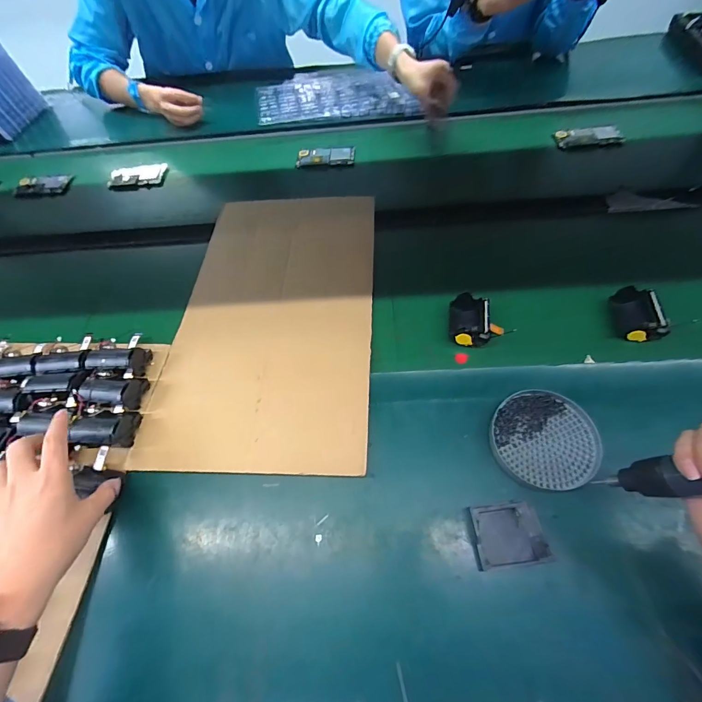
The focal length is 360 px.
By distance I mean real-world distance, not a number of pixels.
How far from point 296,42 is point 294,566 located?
4.221 feet

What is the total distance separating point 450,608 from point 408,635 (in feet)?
0.161

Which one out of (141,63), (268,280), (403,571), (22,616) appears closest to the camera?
(22,616)

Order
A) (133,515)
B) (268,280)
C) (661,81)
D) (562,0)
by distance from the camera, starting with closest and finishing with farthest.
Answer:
1. (133,515)
2. (268,280)
3. (562,0)
4. (661,81)

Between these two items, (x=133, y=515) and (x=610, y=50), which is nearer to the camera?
(x=133, y=515)

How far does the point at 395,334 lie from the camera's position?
53.7cm

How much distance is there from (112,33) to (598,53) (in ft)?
4.385

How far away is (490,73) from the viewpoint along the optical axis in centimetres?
106.1

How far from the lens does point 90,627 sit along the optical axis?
38.4cm

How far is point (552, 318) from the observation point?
0.553 meters

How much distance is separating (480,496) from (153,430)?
413 millimetres

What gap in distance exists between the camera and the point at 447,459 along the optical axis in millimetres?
427

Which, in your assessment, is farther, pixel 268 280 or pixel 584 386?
pixel 268 280

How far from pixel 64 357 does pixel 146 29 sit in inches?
37.55

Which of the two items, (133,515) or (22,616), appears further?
(133,515)

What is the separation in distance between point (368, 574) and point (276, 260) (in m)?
0.490

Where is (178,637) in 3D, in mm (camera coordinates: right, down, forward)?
(-178, 296, 377)

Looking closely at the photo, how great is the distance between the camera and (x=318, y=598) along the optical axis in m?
0.378

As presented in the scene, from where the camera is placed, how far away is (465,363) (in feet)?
1.659

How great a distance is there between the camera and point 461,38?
82.9 centimetres

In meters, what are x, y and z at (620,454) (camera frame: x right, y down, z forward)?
(0.284, 0.109, 0.384)

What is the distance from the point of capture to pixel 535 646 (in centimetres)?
33.7

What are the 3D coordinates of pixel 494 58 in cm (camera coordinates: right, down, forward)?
(40.6, -82.6, 103.1)
